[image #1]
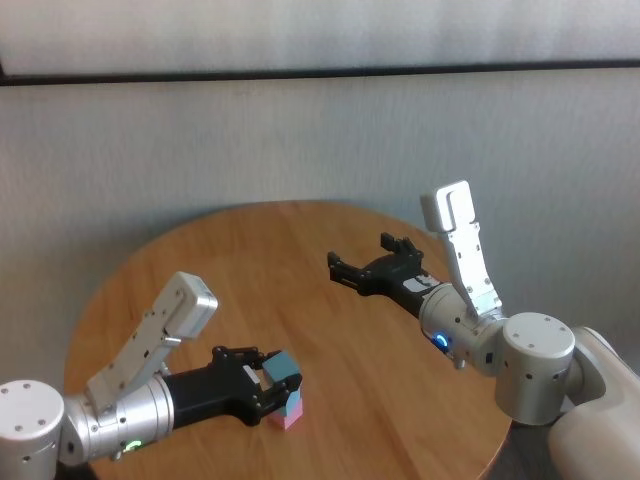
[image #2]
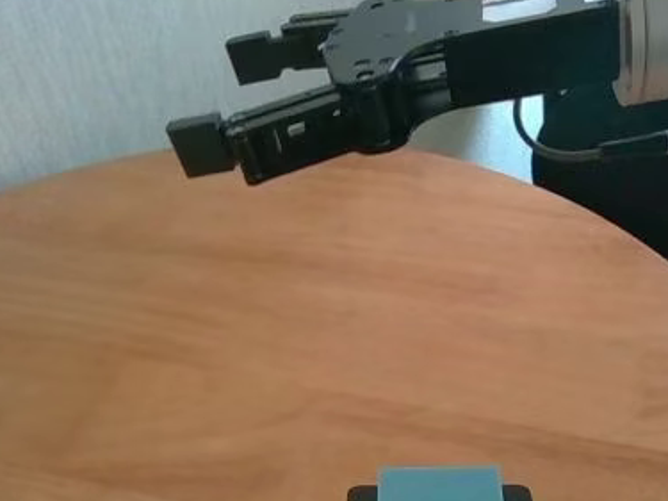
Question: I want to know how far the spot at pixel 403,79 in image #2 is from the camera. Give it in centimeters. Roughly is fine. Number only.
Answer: 23

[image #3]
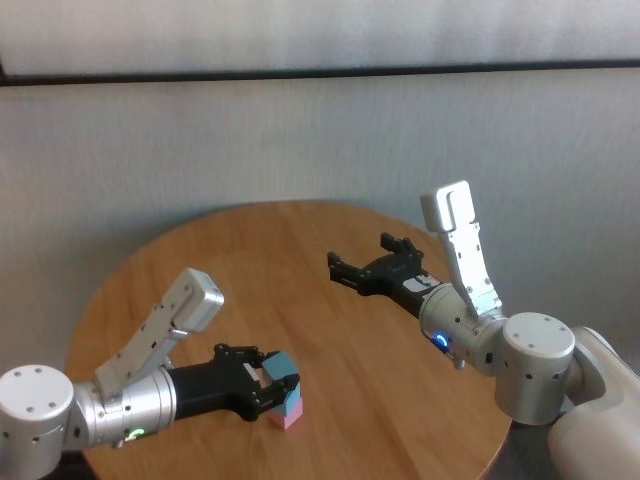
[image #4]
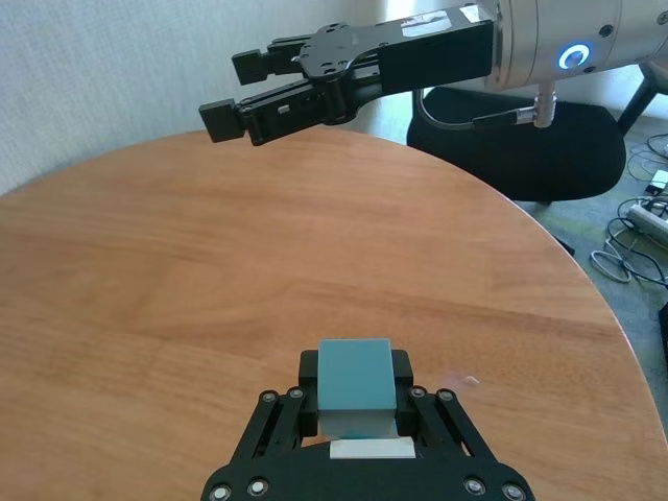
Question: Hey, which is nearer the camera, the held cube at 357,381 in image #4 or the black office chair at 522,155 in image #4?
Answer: held cube

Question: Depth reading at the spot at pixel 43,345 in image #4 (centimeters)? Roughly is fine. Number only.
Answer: 29

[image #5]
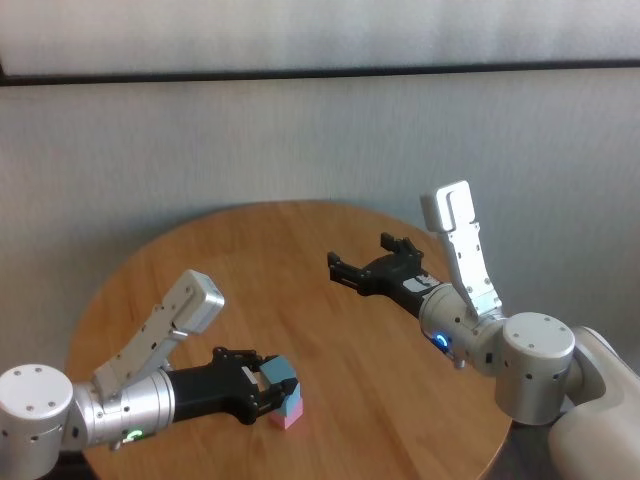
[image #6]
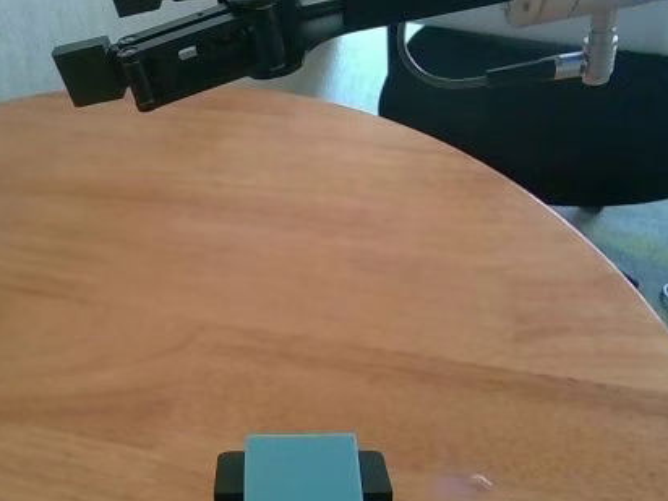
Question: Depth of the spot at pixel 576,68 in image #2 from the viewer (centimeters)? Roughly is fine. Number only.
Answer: 23

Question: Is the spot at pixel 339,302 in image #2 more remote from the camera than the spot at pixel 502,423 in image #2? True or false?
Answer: True.

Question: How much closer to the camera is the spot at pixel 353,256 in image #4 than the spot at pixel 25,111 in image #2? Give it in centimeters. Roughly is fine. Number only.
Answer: 22

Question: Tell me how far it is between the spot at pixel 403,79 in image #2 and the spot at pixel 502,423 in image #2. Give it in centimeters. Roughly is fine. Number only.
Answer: 17

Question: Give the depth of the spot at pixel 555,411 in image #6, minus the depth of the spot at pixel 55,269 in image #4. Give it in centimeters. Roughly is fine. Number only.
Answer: -6

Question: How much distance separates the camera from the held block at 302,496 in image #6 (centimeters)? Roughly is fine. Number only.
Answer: 15

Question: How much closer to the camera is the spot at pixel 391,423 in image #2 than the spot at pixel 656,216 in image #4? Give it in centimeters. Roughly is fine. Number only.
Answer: 99

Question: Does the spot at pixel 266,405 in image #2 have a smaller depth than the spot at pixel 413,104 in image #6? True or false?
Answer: True.

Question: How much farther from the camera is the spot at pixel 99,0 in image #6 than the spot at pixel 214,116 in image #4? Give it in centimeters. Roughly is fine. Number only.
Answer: 45

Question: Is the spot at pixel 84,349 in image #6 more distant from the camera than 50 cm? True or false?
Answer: False.

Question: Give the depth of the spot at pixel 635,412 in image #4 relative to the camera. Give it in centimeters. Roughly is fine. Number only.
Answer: 24

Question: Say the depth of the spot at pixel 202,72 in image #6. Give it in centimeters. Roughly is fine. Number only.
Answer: 19

